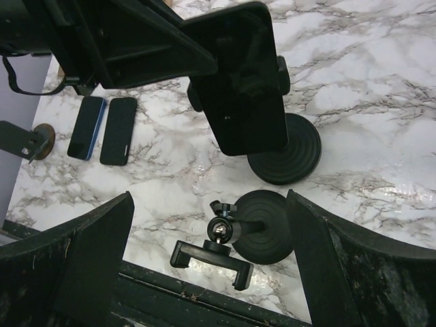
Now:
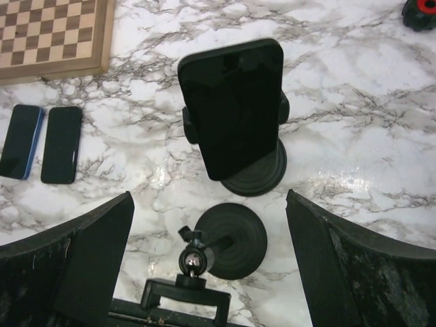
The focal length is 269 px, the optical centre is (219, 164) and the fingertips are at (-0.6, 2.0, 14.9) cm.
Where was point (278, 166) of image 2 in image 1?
[311, 155]
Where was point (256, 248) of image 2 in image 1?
[287, 235]
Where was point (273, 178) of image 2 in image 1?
[304, 168]
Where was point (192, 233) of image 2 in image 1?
[221, 205]
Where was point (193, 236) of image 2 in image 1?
[222, 208]
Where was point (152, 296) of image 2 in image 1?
[180, 254]
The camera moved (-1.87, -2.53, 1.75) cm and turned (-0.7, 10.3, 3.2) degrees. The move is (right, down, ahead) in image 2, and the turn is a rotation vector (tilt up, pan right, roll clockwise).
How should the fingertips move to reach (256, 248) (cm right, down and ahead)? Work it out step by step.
Same point in image 1: (287, 235)
Lens distortion: small
Without the rotation = (287, 235) rotated by (0.7, -10.3, -3.2) degrees = (241, 227)
Disparity in y = 227 − 248 = -21 px
Pixels from centre = 227 − 164 = 63 px
Depth = (focal length × move down − pixels from centre × move ahead) / disparity = (269 × (-2.53) − 63 × 1.75) / (-21) = (-680.57 − 110.25) / (-21) = -790.82 / (-21) = 37.7 cm
Right of the camera = (x − centre x) × depth / focal length = (256 − 219) × 37.7 / 269 = 5.2 cm
Down from the camera = (y − centre y) × depth / focal length = (248 − 164) × 37.7 / 269 = 11.8 cm
From the fingertips = (right, down, depth) − fingertips = (5.2, 11.8, 37.7) − (-0.6, 2.0, 14.9) = (5.8, 9.8, 22.8) cm
Would the fingertips close on that exact spot? no
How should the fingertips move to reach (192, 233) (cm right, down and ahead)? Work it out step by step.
Same point in image 1: (221, 205)
Lens distortion: small
Without the rotation = (221, 205) rotated by (0.7, -10.3, -3.2) degrees = (174, 203)
Disparity in y = 203 − 233 = -30 px
Pixels from centre = 203 − 164 = 39 px
Depth = (focal length × move down − pixels from centre × move ahead) / disparity = (269 × (-2.53) − 39 × 1.75) / (-30) = (-680.57 − 68.25) / (-30) = -748.82 / (-30) = 25.0 cm
Right of the camera = (x − centre x) × depth / focal length = (192 − 219) × 25.0 / 269 = -2.5 cm
Down from the camera = (y − centre y) × depth / focal length = (233 − 164) × 25.0 / 269 = 6.4 cm
From the fingertips = (right, down, depth) − fingertips = (-2.5, 6.4, 25.0) − (-0.6, 2.0, 14.9) = (-1.9, 4.4, 10.1) cm
Would the fingertips close on that exact spot? no
